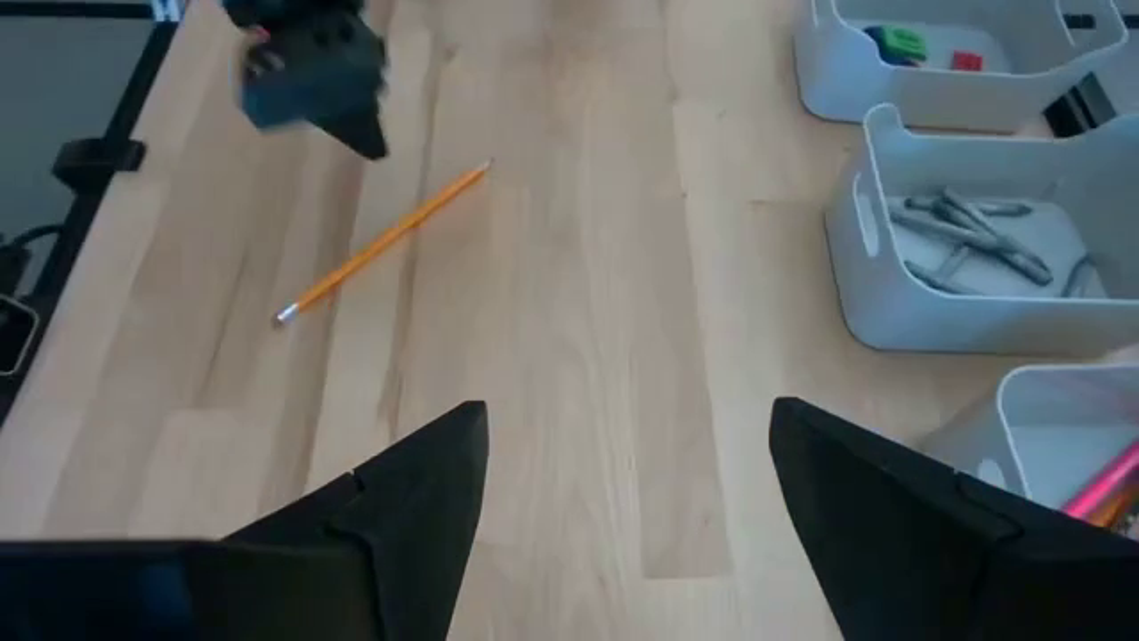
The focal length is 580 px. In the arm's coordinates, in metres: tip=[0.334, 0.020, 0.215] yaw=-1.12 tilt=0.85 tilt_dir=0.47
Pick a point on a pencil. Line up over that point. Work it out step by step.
Pencil: pixel (468, 178)
Going straight down, the gripper lands at: (598, 556)
Gap right in the picture ≈ -0.089 m
Gap up in the picture ≈ 0.254 m
Picture right, in the arm's axes = (cos(yaw), sin(yaw)) = (cos(-1.12), sin(-1.12)) = (0.436, -0.900)
Picture up, in the arm's axes = (-sin(yaw), cos(yaw)) = (0.900, 0.436)
Move = gap right × picture right + gap up × picture up = -0.089 × (0.436, -0.900) + 0.254 × (0.900, 0.436) = (0.190, 0.191) m
Goal = tip + move = (0.334, 0.020) + (0.190, 0.191) = (0.524, 0.211) m
Length of the move = √(0.190² + 0.191²) = 0.269 m
Already lined up (within 0.02 m)? 0.269 ≥ 0.02, so no
